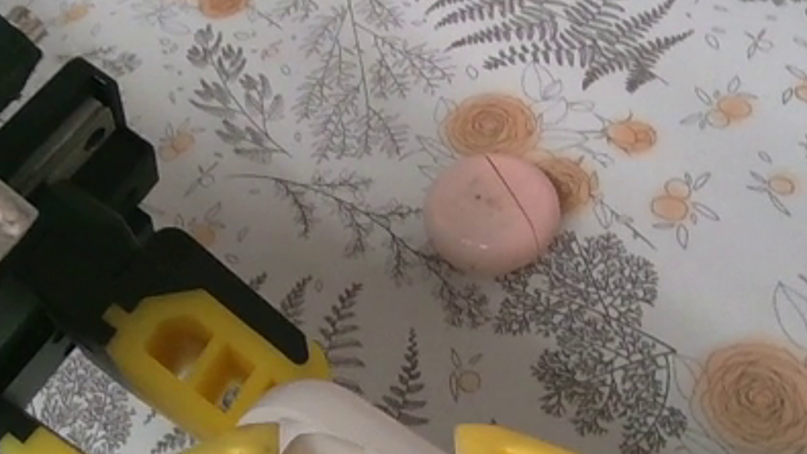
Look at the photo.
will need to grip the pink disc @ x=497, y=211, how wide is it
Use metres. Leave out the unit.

0.048

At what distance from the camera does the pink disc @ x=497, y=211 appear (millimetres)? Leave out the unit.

284

